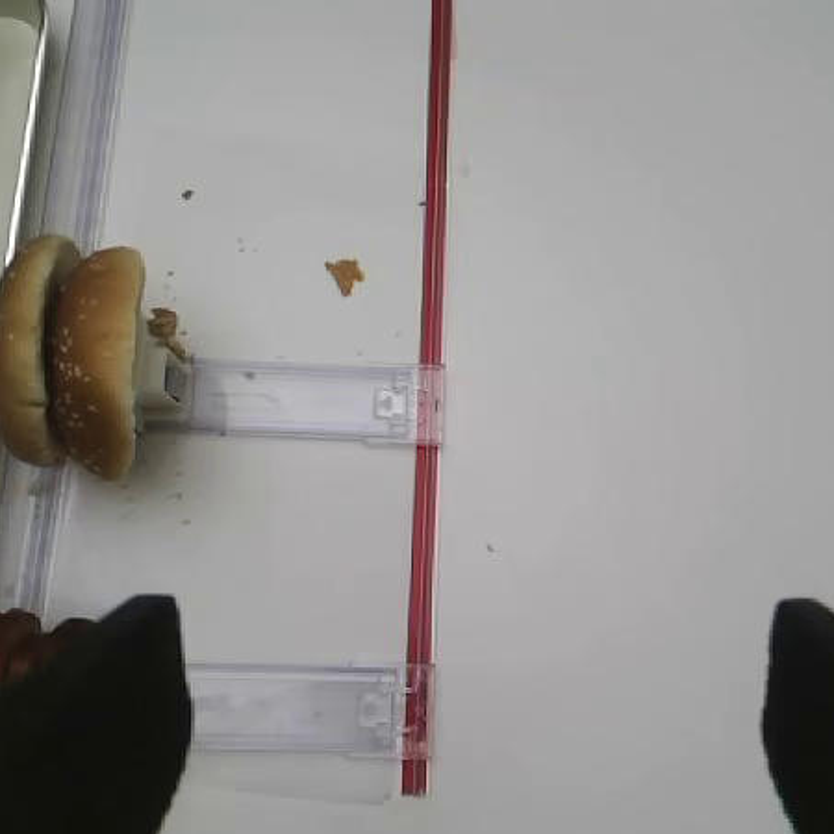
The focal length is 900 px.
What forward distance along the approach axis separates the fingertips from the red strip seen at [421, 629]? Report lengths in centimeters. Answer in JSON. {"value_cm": 23.6}
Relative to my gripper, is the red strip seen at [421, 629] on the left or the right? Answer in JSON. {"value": "left"}
